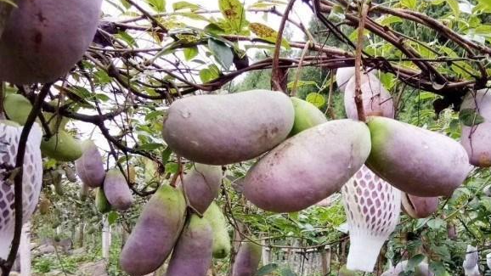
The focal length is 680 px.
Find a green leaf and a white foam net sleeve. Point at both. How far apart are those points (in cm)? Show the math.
Green leaf: pixel (231, 9), depth ~ 80.9 cm
White foam net sleeve: pixel (369, 216), depth ~ 78.9 cm
Offset across the image ~ 29.6 cm
Depth offset = 80.9 - 78.9 = 2.0 cm
Straight-line distance = sqrt(offset across the image**2 + depth offset**2) = sqrt(29.6**2 + 2.0**2) = 29.7 cm
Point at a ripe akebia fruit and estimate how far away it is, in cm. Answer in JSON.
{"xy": [228, 125], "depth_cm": 62.3}
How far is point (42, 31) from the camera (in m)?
0.569
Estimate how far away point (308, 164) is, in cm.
63.0
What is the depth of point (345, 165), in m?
0.636
